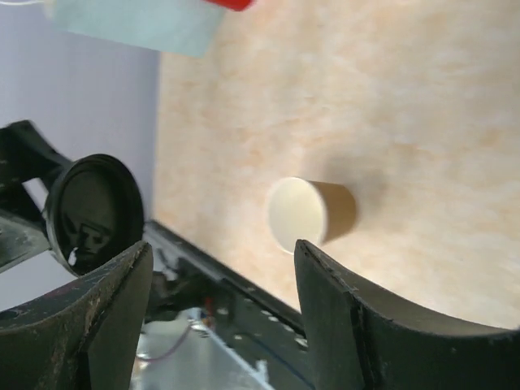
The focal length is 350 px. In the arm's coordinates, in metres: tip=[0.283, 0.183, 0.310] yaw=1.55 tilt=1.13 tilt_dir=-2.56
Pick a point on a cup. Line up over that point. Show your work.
Cup: pixel (309, 206)
Where the gripper would land: (463, 214)
Offset right in the image ≈ -0.119 m
Offset up in the image ≈ 0.005 m
Image right, in the arm's axes = (cos(yaw), sin(yaw)) = (cos(1.55), sin(1.55)) = (0.021, 1.000)
Image up, in the arm's axes = (-sin(yaw), cos(yaw)) = (-1.000, 0.021)
Move = offset right × image right + offset up × image up = -0.119 × (0.021, 1.000) + 0.005 × (-1.000, 0.021) = (-0.007, -0.119) m
New position = tip + move = (0.283, 0.183) + (-0.007, -0.119) = (0.276, 0.064) m
Length of the move = √((-0.007)² + (-0.119)²) = 0.119 m
Lined up before moving (within 0.02 m)? 0.119 ≥ 0.02, so no
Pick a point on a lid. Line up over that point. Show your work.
Lid: pixel (94, 207)
Where the gripper would land: (463, 214)
Offset right in the image ≈ -0.140 m
Offset up in the image ≈ 0.010 m
Image right, in the arm's axes = (cos(yaw), sin(yaw)) = (cos(1.55), sin(1.55)) = (0.021, 1.000)
Image up, in the arm's axes = (-sin(yaw), cos(yaw)) = (-1.000, 0.021)
Move = offset right × image right + offset up × image up = -0.140 × (0.021, 1.000) + 0.010 × (-1.000, 0.021) = (-0.013, -0.140) m
New position = tip + move = (0.283, 0.183) + (-0.013, -0.140) = (0.270, 0.043) m
Length of the move = √((-0.013)² + (-0.140)²) = 0.141 m
Lined up before moving (within 0.02 m)? 0.141 ≥ 0.02, so no
